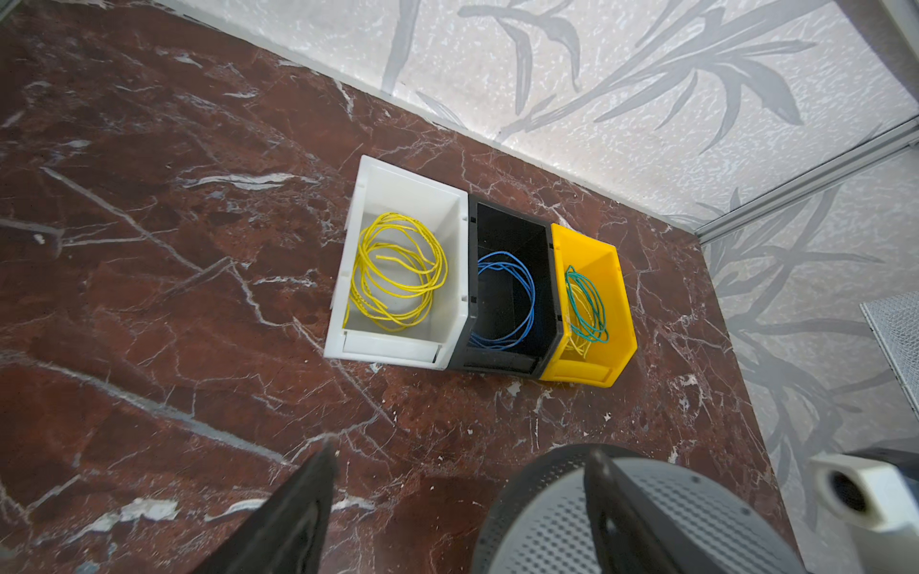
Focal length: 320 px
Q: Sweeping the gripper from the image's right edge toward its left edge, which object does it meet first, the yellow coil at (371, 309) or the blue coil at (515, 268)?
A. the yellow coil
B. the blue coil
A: B
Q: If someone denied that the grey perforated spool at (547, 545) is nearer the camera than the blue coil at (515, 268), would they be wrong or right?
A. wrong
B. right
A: A
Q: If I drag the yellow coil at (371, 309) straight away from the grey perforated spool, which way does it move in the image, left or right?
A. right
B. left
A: B
